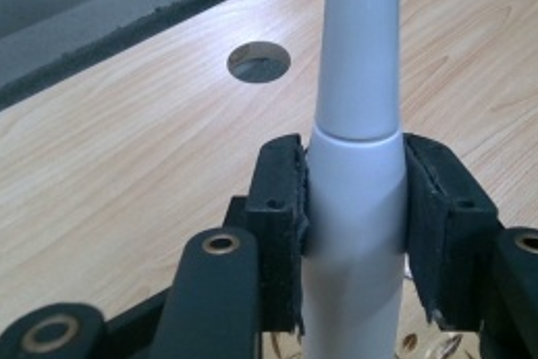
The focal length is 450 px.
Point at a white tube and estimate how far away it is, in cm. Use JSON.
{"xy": [352, 264], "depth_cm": 9.3}
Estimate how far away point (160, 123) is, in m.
0.31
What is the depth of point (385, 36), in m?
0.08
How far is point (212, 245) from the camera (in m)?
0.07
